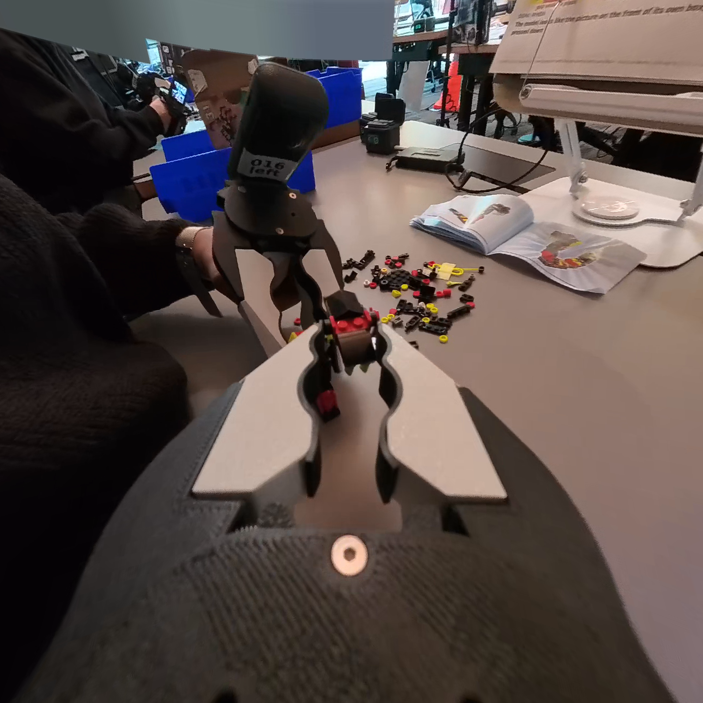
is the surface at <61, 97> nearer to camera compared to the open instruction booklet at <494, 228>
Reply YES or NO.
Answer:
NO
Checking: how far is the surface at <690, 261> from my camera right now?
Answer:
12.6 in
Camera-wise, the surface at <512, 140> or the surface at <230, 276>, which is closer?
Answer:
the surface at <230, 276>
